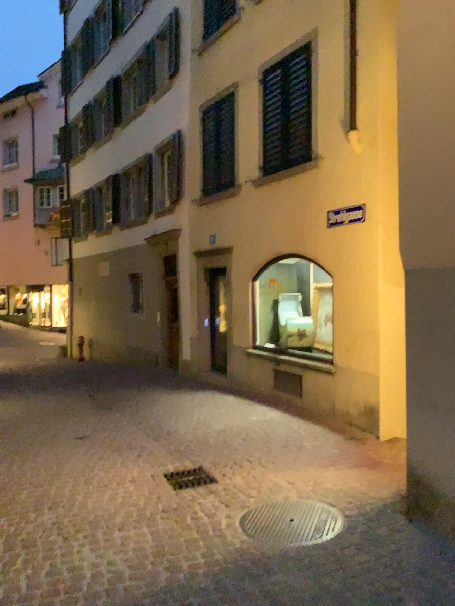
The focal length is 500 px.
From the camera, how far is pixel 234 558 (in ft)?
9.83

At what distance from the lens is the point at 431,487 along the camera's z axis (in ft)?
10.2

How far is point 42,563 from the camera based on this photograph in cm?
296

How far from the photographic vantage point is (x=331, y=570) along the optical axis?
9.22ft

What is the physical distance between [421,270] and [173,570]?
7.87 feet

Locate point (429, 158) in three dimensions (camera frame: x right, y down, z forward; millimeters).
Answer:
(1270, -865, 3148)

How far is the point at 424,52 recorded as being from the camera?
121 inches

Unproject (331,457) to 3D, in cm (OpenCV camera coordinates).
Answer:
(102, 156, 486)

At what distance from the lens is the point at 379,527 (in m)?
3.29

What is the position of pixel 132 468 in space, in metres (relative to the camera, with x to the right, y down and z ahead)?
(-0.89, 1.64, 4.78)

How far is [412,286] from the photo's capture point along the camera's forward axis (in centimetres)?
334

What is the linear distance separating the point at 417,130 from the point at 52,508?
147 inches

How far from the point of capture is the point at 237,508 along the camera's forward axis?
3754 millimetres

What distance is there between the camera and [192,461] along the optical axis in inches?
195
